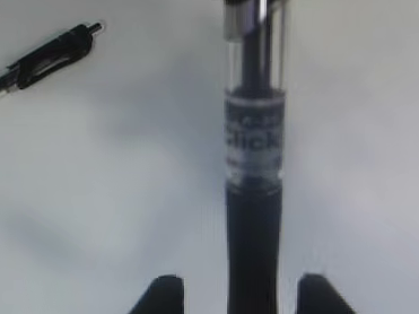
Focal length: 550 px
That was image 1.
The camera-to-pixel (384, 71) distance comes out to 15.3 inches.
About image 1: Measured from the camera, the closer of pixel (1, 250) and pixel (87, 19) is pixel (1, 250).
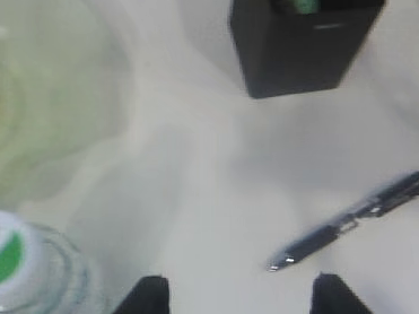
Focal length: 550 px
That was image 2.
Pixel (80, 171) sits 15.3 inches from the camera.
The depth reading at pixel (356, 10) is 13.4 inches.
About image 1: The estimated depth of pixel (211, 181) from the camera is 12.8 inches.
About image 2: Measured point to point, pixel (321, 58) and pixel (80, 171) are 7.3 inches apart.
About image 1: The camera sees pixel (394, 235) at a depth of 14.0 inches.
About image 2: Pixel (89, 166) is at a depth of 15.4 inches.
